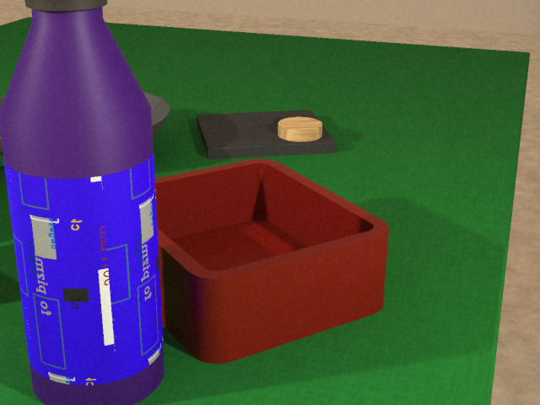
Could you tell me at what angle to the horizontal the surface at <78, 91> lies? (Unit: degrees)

65 deg.

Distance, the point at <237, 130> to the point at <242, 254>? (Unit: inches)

9 inches.

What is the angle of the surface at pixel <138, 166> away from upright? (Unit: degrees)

2 deg.

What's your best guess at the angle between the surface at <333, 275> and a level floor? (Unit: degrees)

90 deg.

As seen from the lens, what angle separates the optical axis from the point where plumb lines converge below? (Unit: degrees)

67 deg.

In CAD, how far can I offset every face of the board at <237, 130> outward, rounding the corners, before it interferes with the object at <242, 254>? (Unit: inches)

5 inches.

